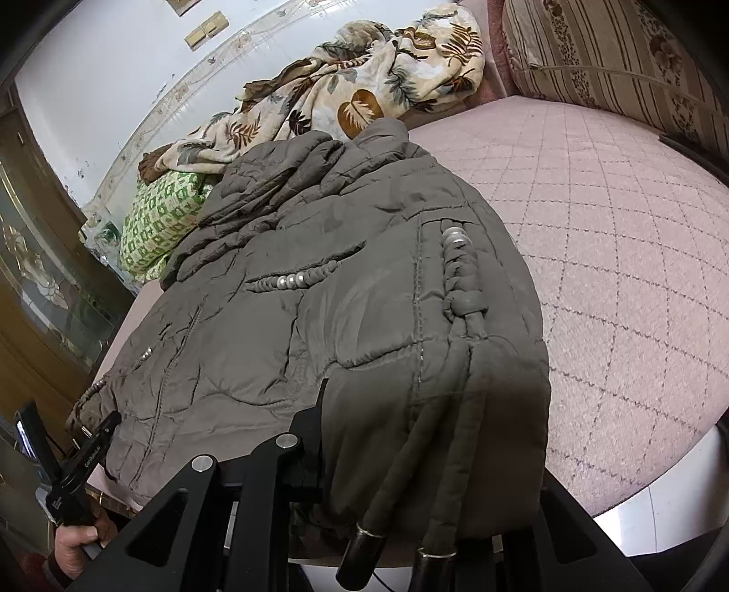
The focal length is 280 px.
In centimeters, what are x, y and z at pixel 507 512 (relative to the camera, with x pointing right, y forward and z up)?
(3.5, 4.7, -4.7)

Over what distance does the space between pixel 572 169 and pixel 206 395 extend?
0.347 m

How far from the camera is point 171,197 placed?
595 mm

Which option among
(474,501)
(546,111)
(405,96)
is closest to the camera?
(474,501)

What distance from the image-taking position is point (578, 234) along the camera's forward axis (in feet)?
0.441

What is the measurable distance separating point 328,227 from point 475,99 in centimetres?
60.4

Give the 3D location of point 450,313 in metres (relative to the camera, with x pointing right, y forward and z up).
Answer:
(0.026, 0.079, 0.000)

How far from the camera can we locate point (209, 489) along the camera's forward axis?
53 mm

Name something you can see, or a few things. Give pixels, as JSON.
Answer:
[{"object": "jacket", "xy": [356, 296]}]

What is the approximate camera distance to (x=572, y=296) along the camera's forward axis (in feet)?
0.381

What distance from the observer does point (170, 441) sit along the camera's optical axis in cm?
14.5

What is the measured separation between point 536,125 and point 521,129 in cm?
3.2

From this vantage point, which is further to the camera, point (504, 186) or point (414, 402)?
point (504, 186)

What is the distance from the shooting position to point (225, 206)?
13.96 inches

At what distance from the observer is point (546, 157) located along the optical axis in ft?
0.685

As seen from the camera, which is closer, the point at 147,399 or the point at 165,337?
the point at 147,399

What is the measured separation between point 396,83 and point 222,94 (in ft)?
2.221

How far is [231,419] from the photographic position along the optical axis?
12.9 cm
